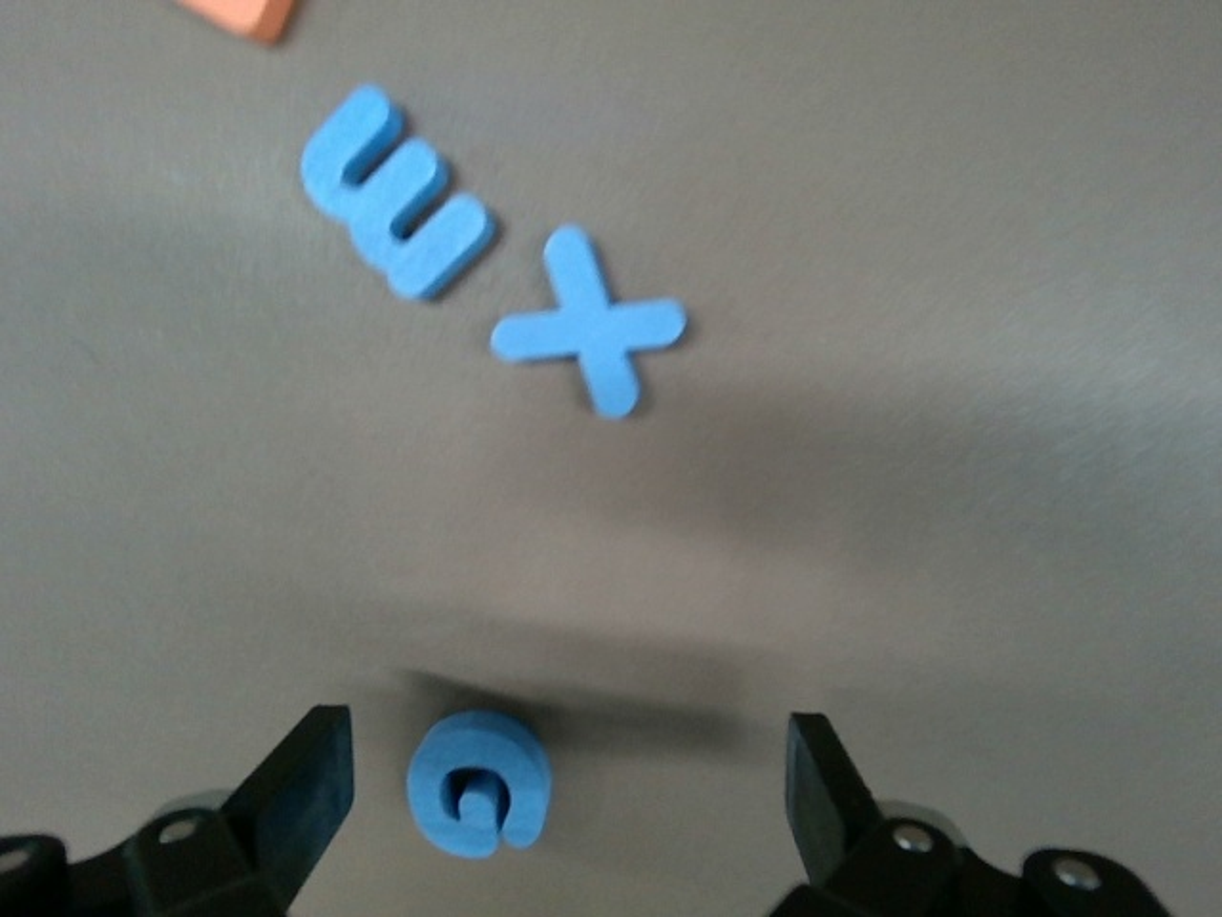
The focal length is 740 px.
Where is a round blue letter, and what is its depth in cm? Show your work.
Pixel: (478, 782)
Endpoints: (479, 711), (479, 858)
Apparent size = 858 - 711 = 147 px
Actual size: about 3.4 cm
Depth = focal length * actual size / apparent size = 740 * 3.4 / 147 = 17.1 cm
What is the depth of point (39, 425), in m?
0.164
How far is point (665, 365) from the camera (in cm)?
15.2
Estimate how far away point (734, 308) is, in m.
0.149
